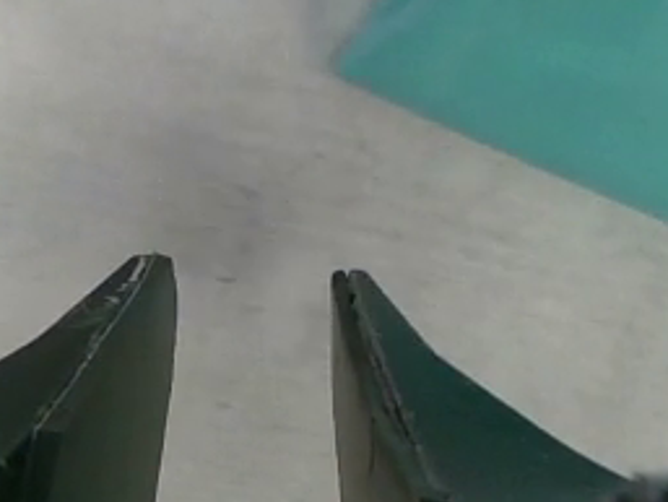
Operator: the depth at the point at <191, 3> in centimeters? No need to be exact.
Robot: 18 cm
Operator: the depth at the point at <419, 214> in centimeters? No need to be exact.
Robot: 20 cm
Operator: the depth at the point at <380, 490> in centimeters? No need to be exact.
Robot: 7 cm
